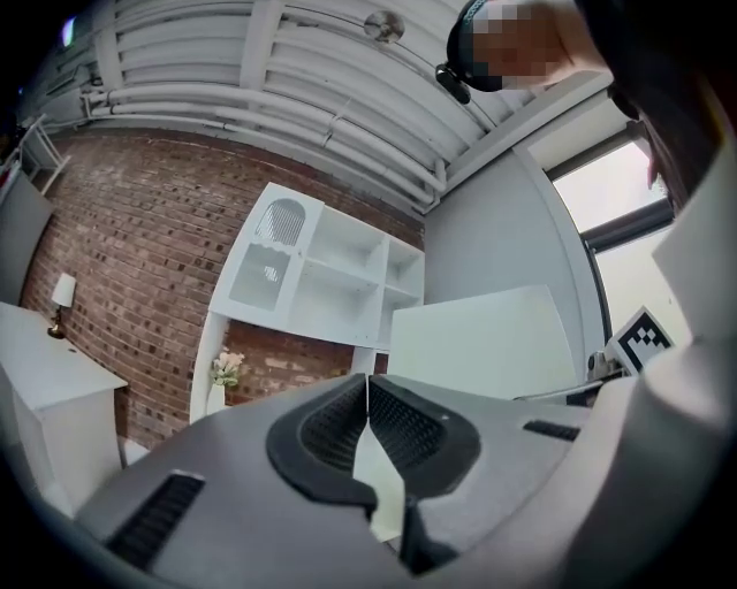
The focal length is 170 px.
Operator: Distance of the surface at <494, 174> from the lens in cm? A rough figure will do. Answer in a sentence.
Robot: Judging by eye, the surface at <494, 174> is 114 cm from the camera.
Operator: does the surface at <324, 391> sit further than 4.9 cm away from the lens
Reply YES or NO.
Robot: YES.
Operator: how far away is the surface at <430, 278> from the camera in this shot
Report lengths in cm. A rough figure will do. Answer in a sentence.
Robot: Relative to the camera, the surface at <430, 278> sits at a depth of 154 cm.
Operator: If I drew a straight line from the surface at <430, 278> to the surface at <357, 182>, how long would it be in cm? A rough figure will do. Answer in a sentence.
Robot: The surface at <357, 182> lies at a distance from the surface at <430, 278> of about 112 cm.
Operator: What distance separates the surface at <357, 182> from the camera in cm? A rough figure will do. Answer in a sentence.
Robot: The surface at <357, 182> lies at roughly 145 cm from the camera.
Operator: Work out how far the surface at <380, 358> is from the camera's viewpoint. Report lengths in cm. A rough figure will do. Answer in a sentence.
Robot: Along the camera's viewing axis, the surface at <380, 358> is 110 cm out.
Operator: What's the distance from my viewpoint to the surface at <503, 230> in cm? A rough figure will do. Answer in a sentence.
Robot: Along the camera's viewing axis, the surface at <503, 230> is 101 cm out.
